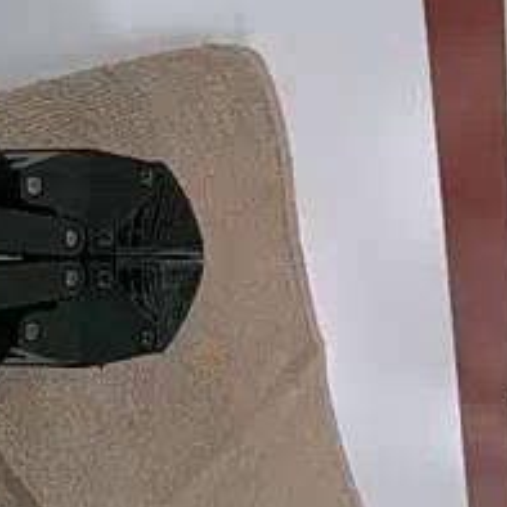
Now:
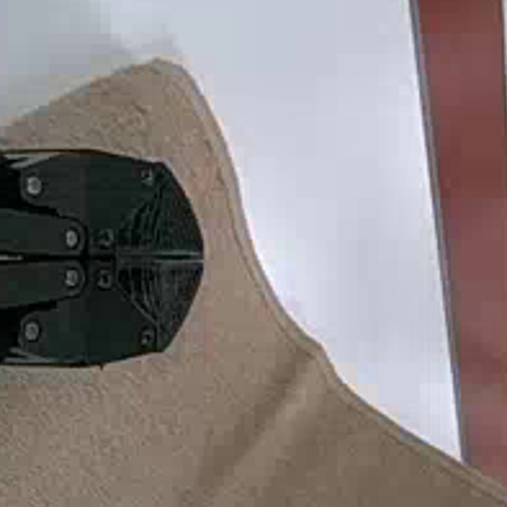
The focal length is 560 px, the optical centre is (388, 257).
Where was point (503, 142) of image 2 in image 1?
[503, 163]
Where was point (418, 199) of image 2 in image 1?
[429, 191]
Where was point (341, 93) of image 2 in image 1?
[361, 82]
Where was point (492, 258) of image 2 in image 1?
[492, 277]
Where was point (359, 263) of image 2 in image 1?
[373, 247]
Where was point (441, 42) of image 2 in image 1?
[444, 63]
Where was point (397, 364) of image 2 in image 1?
[406, 351]
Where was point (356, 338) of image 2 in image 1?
[369, 320]
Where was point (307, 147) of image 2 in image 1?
[329, 130]
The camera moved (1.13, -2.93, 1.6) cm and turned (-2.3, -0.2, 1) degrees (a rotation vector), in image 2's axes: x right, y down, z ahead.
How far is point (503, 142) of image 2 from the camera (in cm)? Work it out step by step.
Match in image 1: (503, 163)
Lens distortion: small
Without the rotation = (503, 163) rotated by (2.3, 0.2, -1) degrees = (504, 138)
Shift in y = 138 - 142 = -4 px, too small to triangulate
Depth by eye ≈ 301.2 cm
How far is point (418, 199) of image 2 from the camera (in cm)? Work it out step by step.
Match in image 1: (429, 191)
Lens distortion: small
Without the rotation = (429, 191) rotated by (2.3, 0.2, -1) degrees = (430, 167)
Shift in y = 167 - 199 = -32 px
Pixels from centre = 167 - 257 = -90 px
Depth = (focal length * move down - pixels from centre * move ahead) / shift = (560 * (-2.93) - (-90) * 1.6) / (-32) = (-1640.8 - (-144)) / (-32) = -1496.8 / (-32) = 46.8 cm
